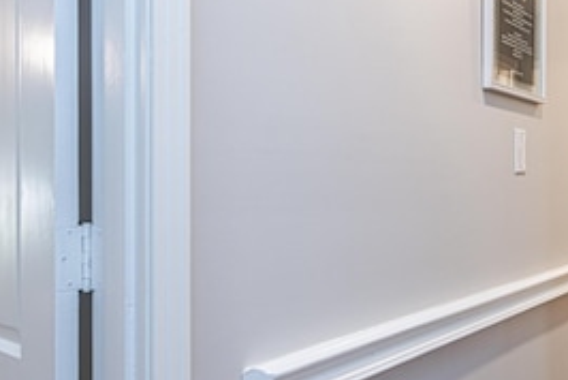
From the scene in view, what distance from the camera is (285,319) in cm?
106

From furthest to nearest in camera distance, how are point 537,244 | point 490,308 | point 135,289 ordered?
point 537,244 > point 490,308 > point 135,289

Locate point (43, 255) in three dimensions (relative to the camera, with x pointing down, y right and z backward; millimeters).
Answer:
(85, -313, -892)

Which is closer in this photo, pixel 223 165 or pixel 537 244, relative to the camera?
pixel 223 165

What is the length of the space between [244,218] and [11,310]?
360mm

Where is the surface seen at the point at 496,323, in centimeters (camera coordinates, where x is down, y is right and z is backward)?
(32, 50, -166)

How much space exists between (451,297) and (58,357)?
0.91m

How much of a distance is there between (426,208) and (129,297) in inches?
30.2

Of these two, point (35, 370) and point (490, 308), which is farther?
point (490, 308)

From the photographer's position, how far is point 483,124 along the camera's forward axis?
5.52ft

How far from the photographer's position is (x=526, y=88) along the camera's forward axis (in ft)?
6.10

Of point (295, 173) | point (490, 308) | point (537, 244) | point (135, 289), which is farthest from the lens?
point (537, 244)

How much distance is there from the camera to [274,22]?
1.05 meters

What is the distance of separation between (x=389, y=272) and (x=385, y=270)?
2cm

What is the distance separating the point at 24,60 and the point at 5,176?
17 centimetres

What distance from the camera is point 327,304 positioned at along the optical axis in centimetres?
115

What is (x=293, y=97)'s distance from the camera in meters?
1.08

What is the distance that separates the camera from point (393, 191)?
133cm

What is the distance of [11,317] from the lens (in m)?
0.98

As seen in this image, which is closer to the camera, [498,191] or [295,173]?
[295,173]

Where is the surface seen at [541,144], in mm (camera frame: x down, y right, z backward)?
(-125, 717, -2006)

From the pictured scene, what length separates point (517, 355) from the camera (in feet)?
6.03

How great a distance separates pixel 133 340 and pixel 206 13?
434 millimetres
